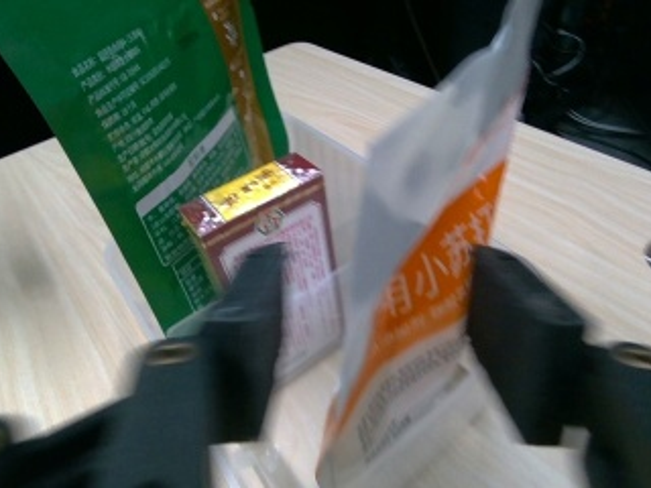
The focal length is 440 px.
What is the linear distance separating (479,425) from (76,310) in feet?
0.913

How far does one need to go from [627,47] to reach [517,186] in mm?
1402

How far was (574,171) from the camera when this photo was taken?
37.0 centimetres

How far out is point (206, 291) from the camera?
0.712 feet

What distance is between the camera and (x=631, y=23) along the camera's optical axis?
1.334 m

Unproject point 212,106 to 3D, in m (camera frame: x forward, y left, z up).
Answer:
(0.190, 0.048, 0.059)

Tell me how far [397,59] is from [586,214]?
4.130ft

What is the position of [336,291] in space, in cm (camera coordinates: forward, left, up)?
(23.9, -0.6, -2.6)

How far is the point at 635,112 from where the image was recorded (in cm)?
138.8

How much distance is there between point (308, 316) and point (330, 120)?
29.3 centimetres

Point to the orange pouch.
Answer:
(422, 275)

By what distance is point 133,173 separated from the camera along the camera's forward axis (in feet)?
0.567

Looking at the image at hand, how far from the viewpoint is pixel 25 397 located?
27.3 cm

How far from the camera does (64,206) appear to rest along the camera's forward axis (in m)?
0.413

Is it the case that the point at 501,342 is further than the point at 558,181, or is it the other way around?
the point at 558,181

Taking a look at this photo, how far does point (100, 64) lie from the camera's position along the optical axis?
0.153 m

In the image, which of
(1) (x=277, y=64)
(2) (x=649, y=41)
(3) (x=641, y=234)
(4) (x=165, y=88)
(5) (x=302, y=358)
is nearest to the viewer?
(4) (x=165, y=88)

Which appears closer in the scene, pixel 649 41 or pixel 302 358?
pixel 302 358

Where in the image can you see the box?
[273,238]
